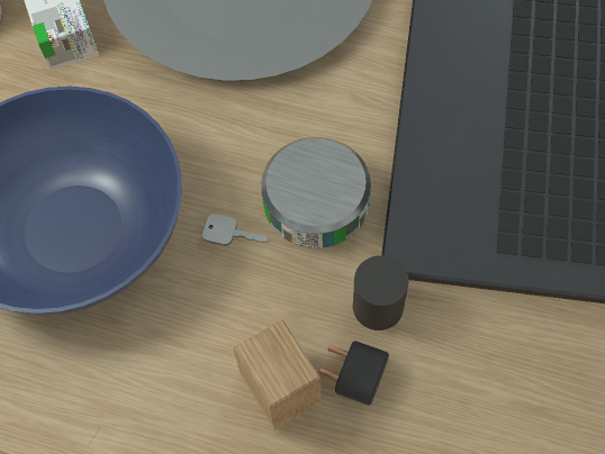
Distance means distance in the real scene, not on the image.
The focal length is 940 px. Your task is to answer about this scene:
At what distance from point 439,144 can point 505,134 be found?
5.5 centimetres

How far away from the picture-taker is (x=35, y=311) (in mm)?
658

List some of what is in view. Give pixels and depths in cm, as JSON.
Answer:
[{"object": "bowl", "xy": [53, 200], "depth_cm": 76.2}, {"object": "plug", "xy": [359, 372], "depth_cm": 67.2}, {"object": "laptop", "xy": [592, 127], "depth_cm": 76.8}, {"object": "block", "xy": [278, 374], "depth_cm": 63.2}]

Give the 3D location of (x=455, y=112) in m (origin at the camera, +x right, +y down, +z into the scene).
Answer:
(0.127, -0.094, 0.779)

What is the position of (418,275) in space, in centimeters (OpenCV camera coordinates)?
(8.9, 3.7, 71.7)

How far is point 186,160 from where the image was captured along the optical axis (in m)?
0.780

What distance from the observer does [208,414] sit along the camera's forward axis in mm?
685

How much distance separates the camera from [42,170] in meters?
0.768

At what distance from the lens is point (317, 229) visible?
0.712 meters

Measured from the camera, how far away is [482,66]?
0.799 meters

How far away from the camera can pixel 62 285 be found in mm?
726

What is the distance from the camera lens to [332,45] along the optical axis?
2.641 ft
